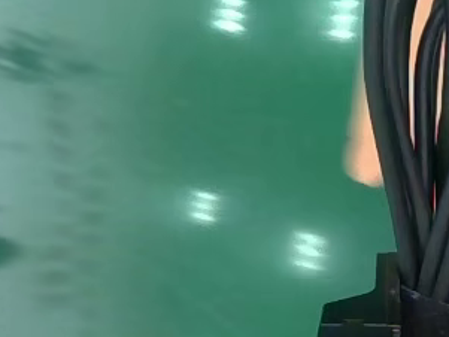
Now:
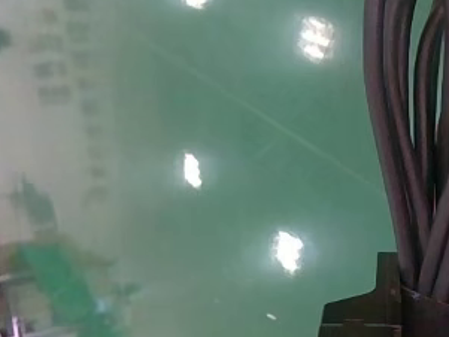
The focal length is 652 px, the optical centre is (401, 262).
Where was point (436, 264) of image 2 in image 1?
on the gripper
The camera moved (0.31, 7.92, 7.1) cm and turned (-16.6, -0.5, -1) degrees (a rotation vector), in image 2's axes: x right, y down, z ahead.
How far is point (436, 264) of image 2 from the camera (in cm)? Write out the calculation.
Same point in image 1: it moves with the camera, so can't triangulate
Depth ≈ 14.7 cm
